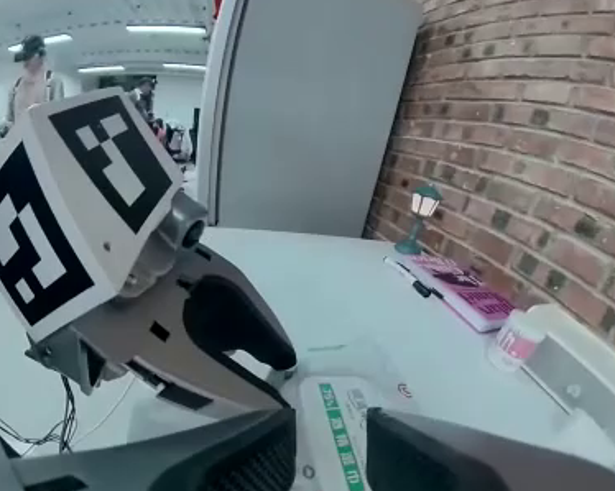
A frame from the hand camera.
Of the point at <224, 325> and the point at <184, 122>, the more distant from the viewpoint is the point at <184, 122>.
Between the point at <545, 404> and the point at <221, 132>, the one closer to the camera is the point at <545, 404>.
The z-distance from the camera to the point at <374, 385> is eighteen centimetres.
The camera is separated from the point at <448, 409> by nineteen centimetres.
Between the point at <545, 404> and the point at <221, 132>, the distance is eighty-four centimetres.
